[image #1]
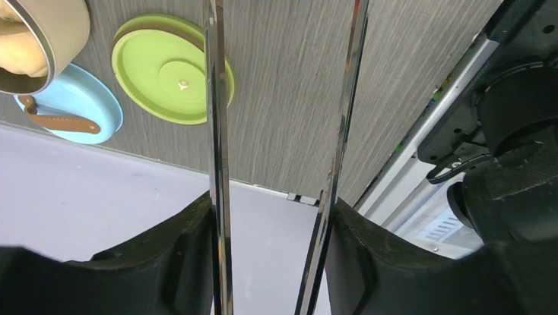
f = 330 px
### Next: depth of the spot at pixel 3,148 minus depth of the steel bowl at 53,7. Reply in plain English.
From the viewpoint, the spot at pixel 3,148 is farther than the steel bowl at 53,7 by approximately 25.7 cm.

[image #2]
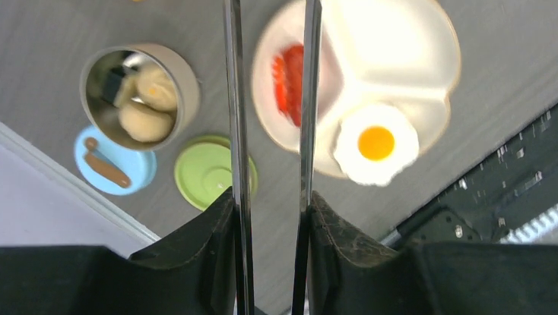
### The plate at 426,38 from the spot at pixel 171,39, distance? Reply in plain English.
The 3D distance between the plate at 426,38 and the spot at pixel 171,39 comes to 27.9 cm.

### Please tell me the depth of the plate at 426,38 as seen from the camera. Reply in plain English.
The plate at 426,38 is at a depth of 31.9 cm.

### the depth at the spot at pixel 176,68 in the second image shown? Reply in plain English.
Seen from the camera, the spot at pixel 176,68 in the second image shown lies at a depth of 35.4 cm.

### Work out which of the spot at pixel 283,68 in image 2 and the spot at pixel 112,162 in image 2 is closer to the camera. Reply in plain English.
Of the spot at pixel 112,162 in image 2 and the spot at pixel 283,68 in image 2, the one nearer the lens is the spot at pixel 283,68 in image 2.

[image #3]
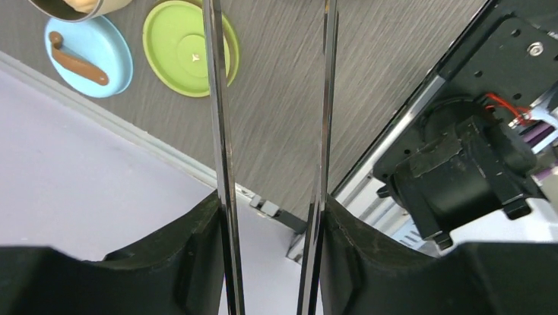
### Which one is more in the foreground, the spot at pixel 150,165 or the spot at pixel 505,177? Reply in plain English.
In the comparison between the spot at pixel 150,165 and the spot at pixel 505,177, the closer to the camera is the spot at pixel 505,177.

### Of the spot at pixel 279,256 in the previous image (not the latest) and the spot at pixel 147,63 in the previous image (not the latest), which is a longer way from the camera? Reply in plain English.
Of the spot at pixel 279,256 in the previous image (not the latest) and the spot at pixel 147,63 in the previous image (not the latest), the more distant from the viewpoint is the spot at pixel 279,256 in the previous image (not the latest).

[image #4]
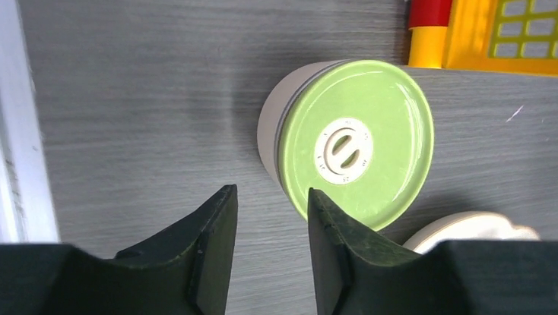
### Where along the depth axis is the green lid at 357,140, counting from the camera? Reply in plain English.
The distance from the camera to the green lid at 357,140 comes out to 21.1 cm.

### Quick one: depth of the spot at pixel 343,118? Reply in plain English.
The estimated depth of the spot at pixel 343,118 from the camera is 20.3 cm.

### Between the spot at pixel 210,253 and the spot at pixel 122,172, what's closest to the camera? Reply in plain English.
Out of the spot at pixel 210,253 and the spot at pixel 122,172, closest to the camera is the spot at pixel 210,253.

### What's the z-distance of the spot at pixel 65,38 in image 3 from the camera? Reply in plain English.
The spot at pixel 65,38 in image 3 sits 37.9 cm from the camera.

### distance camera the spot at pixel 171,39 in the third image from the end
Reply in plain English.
From where the picture was taken, the spot at pixel 171,39 in the third image from the end is about 38.2 cm away.

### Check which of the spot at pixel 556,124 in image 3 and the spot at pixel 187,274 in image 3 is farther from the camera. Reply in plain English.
Depth comparison of the spot at pixel 556,124 in image 3 and the spot at pixel 187,274 in image 3: the farther is the spot at pixel 556,124 in image 3.

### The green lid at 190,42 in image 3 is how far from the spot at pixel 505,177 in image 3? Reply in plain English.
Measured in 3D, the distance from the spot at pixel 505,177 in image 3 to the green lid at 190,42 in image 3 is 30.8 cm.

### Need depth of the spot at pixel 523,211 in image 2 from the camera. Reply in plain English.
From where the picture was taken, the spot at pixel 523,211 in image 2 is about 40.5 cm away.

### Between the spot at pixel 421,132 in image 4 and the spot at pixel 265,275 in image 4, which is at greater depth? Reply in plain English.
Between the spot at pixel 421,132 in image 4 and the spot at pixel 265,275 in image 4, the greater distance from the camera belongs to the spot at pixel 265,275 in image 4.

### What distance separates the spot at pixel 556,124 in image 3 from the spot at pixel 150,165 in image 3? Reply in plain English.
The spot at pixel 556,124 in image 3 and the spot at pixel 150,165 in image 3 sit about 52.2 cm from each other.

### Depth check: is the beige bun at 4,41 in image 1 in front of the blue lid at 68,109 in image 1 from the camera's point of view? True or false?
True

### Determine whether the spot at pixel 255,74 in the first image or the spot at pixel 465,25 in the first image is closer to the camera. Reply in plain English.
The spot at pixel 255,74 in the first image and the spot at pixel 465,25 in the first image differ in depth, and the closer of them is the spot at pixel 465,25 in the first image.

